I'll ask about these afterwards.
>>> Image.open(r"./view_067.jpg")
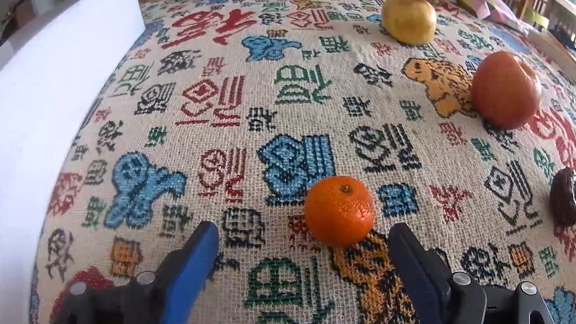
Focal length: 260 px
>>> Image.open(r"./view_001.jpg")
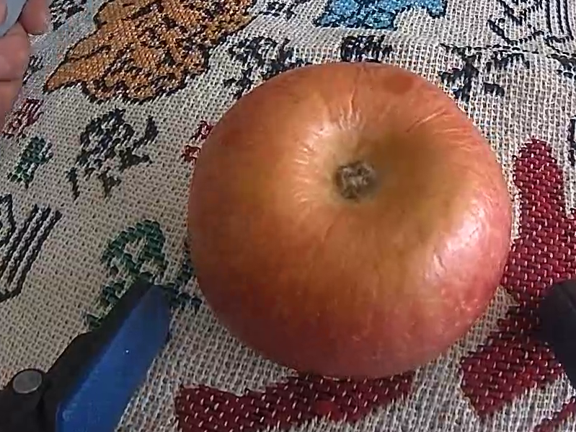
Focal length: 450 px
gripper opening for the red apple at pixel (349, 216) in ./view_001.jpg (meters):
0.06
